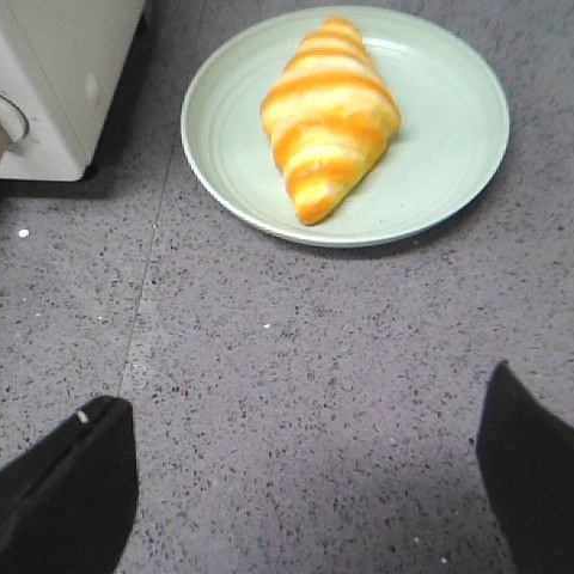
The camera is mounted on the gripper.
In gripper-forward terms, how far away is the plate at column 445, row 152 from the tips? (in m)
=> Looks like 0.270 meters.
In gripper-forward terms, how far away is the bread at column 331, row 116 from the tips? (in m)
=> Looks like 0.243 meters.
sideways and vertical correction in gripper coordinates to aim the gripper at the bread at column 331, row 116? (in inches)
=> It's 0.7 inches to the right and 1.5 inches up in the gripper's frame.
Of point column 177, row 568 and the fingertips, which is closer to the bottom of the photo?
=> Point column 177, row 568 is closer to the bottom edge than the fingertips.
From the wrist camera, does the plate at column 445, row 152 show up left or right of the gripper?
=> It's right for the plate at column 445, row 152.
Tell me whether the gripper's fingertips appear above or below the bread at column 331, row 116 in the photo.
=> The gripper's fingertips appear below the bread at column 331, row 116 in the photo.
